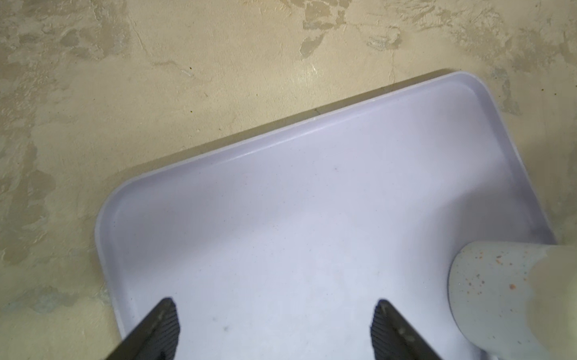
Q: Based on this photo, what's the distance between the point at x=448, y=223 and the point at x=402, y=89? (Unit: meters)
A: Roughly 0.128 meters
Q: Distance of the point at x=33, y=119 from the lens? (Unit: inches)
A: Roughly 7.2 inches
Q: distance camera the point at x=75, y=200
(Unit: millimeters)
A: Roughly 185 millimeters
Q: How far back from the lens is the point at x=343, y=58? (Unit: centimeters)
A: Roughly 26.2 centimeters
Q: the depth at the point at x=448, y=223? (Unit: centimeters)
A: Roughly 26.6 centimeters
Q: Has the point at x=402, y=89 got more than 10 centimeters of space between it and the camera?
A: Yes
